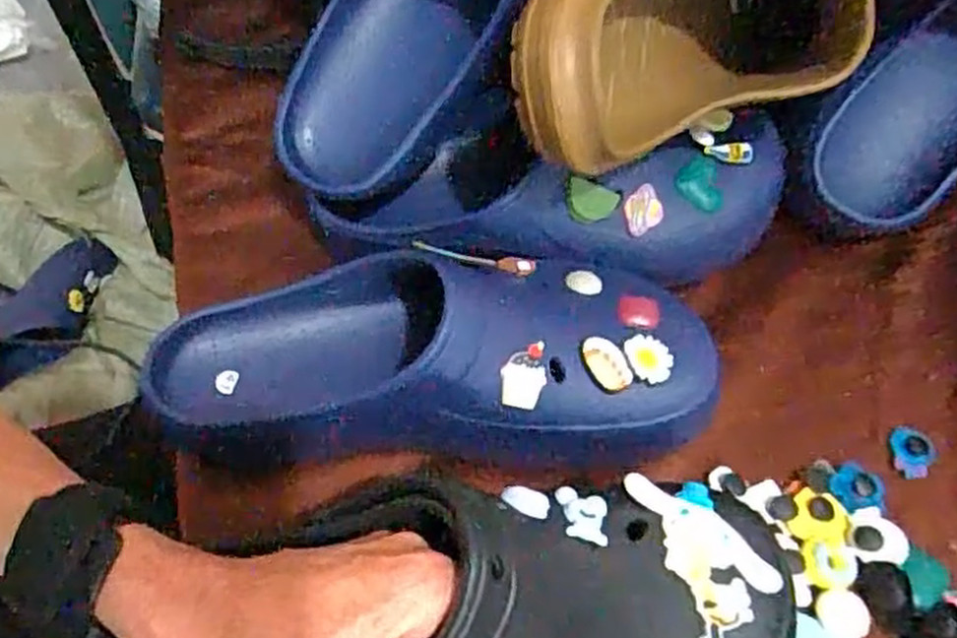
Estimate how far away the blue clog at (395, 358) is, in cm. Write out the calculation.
Edge pixels: (143, 369), (721, 369)
Real size ≈ 28.9 cm
Apparent size = 721 - 143 = 578 px
Focal length ≈ 770 px
Depth = focal length × real size / apparent size = 770 × 28.9 / 578 = 38.5 cm
